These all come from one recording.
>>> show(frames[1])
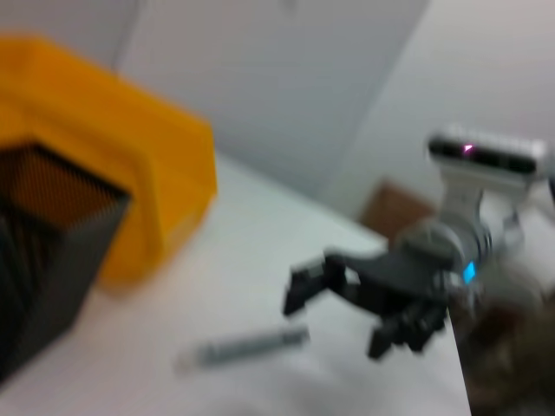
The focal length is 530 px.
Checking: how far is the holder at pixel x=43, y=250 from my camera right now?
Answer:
24.9 centimeters
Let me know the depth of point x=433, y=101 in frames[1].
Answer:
183.7 centimeters
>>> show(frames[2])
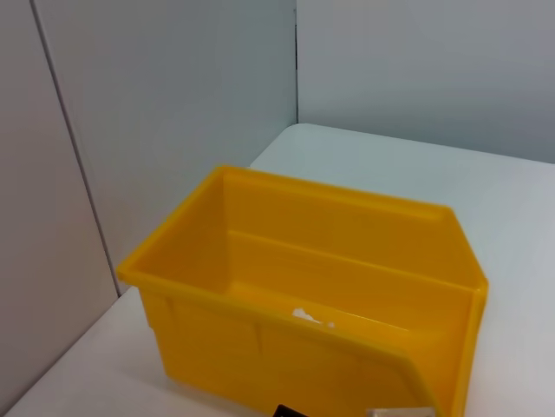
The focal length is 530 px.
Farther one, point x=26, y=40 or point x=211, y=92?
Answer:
point x=211, y=92
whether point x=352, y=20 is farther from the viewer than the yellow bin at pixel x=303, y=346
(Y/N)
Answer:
Y
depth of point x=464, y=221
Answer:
55.5 centimeters
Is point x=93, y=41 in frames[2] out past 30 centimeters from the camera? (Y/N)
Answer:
Y
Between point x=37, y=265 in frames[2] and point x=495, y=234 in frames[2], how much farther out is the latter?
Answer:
14.6 centimeters
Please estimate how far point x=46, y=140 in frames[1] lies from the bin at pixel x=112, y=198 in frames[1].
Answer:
8.7 centimeters
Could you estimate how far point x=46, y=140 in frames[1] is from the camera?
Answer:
36.4 centimeters
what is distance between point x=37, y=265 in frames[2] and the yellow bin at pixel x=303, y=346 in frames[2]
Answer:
20.9 centimeters
